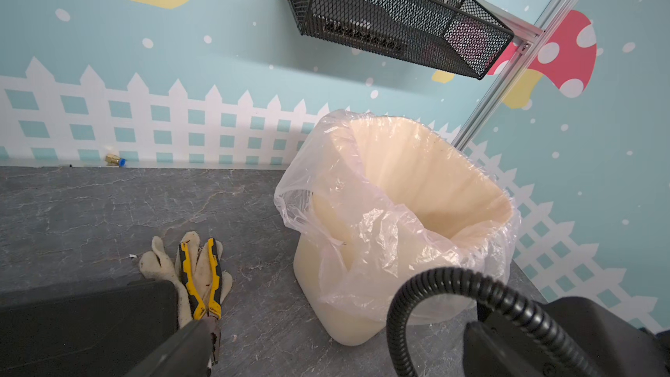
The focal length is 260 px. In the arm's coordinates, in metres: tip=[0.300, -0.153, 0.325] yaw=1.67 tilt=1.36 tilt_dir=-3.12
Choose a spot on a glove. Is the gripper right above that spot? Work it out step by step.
Glove: at (158, 261)
Going straight down, the gripper lands: below the picture
Error right in the picture ≈ -0.170 m
Error up in the picture ≈ 0.186 m
Picture right, in the arm's axes = (cos(yaw), sin(yaw)) = (cos(1.67), sin(1.67)) = (-0.099, 0.995)
Picture up, in the arm's axes = (-sin(yaw), cos(yaw)) = (-0.995, -0.099)
Move = error right * picture right + error up * picture up = -0.170 * (-0.099, 0.995) + 0.186 * (-0.995, -0.099) = (-0.168, -0.188) m
Goal = tip + move = (0.300, -0.153) + (-0.168, -0.188) = (0.132, -0.341) m
Distance to move = sqrt((-0.168)^2 + (-0.188)^2) = 0.252 m
Lined up (within 0.02 m)? 0.252 >= 0.02, so no
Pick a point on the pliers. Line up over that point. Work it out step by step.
Pliers: at (214, 270)
Going straight down, the gripper lands: below the picture
Error right in the picture ≈ -0.095 m
Error up in the picture ≈ 0.190 m
Picture right, in the arm's axes = (cos(yaw), sin(yaw)) = (cos(1.67), sin(1.67)) = (-0.099, 0.995)
Picture up, in the arm's axes = (-sin(yaw), cos(yaw)) = (-0.995, -0.099)
Move = error right * picture right + error up * picture up = -0.095 * (-0.099, 0.995) + 0.190 * (-0.995, -0.099) = (-0.180, -0.113) m
Goal = tip + move = (0.300, -0.153) + (-0.180, -0.113) = (0.120, -0.266) m
Distance to move = sqrt((-0.180)^2 + (-0.113)^2) = 0.213 m
Lined up already (within 0.02 m)? 0.213 >= 0.02, so no
